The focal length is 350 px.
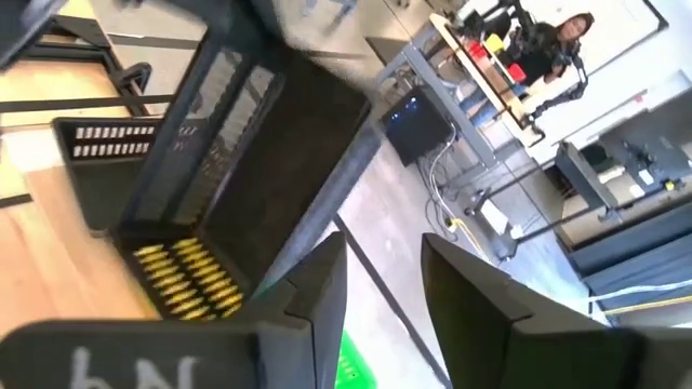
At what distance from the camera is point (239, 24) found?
0.171 meters

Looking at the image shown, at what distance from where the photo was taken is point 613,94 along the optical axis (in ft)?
14.853

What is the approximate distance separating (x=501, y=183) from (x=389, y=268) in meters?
1.730

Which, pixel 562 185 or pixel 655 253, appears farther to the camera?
pixel 562 185

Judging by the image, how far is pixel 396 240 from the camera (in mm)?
2290

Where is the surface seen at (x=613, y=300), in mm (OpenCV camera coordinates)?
(3131, 1280, 4045)

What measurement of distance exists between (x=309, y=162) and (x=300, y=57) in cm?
6.1

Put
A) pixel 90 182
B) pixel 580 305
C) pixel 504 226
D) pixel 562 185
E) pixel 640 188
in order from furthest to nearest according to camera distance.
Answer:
pixel 562 185
pixel 580 305
pixel 504 226
pixel 640 188
pixel 90 182

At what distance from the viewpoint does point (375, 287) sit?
1969 mm

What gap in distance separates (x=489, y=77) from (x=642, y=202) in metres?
1.450

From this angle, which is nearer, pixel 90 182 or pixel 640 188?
pixel 90 182

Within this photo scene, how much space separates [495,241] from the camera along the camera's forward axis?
3.177 m

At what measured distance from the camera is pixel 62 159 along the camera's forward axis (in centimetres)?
33.7

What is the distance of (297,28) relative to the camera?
2730mm

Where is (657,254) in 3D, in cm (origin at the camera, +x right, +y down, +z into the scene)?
(348.8, 70.1, 386.4)

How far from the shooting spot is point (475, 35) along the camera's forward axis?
2.931m

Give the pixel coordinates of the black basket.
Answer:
(249, 141)

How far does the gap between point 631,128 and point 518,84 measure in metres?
0.962
